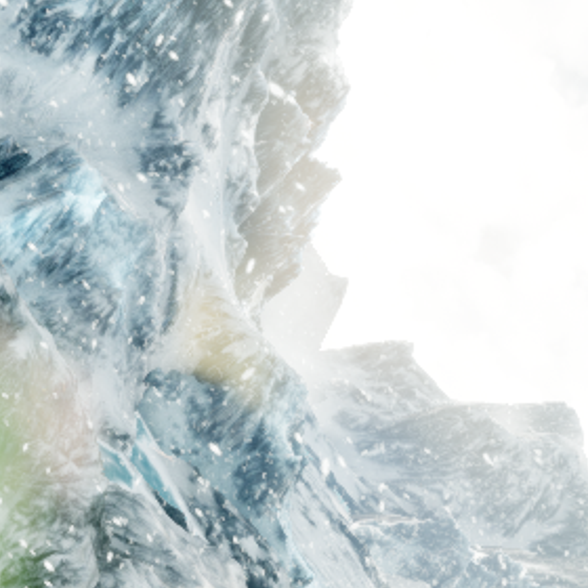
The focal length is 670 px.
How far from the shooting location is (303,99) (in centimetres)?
4553

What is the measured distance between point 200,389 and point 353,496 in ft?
193

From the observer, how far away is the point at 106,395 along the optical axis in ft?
63.7

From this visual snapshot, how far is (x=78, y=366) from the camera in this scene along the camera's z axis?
1855 centimetres

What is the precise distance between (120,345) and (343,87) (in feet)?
101

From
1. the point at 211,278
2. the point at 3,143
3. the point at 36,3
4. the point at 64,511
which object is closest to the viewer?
the point at 64,511

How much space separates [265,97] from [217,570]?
93.8 feet

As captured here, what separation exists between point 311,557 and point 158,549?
2214cm

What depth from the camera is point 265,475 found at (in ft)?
89.5

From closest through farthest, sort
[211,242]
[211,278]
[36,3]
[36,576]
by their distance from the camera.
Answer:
[36,576], [36,3], [211,278], [211,242]

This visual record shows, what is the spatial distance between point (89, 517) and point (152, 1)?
72.5 ft

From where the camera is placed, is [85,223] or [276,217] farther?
[276,217]

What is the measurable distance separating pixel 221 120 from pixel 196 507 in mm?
21449

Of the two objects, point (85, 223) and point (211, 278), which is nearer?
point (85, 223)

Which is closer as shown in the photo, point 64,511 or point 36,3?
point 64,511

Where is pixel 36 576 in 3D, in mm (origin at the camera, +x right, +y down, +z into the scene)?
(-4059, 4493, 9686)

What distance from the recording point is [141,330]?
22131mm

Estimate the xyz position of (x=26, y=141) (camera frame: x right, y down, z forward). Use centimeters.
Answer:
(-906, -513, 2188)

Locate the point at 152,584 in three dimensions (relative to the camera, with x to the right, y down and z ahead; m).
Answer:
(-2.76, 5.69, 12.34)

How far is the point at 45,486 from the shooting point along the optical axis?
415 inches

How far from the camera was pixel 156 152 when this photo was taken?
2675cm

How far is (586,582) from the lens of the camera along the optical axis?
228ft

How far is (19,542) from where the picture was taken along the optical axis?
31.9 ft
